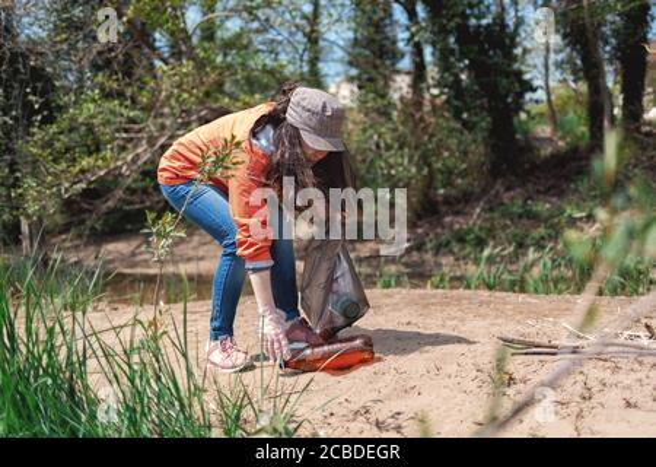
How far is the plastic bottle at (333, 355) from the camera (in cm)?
307.0
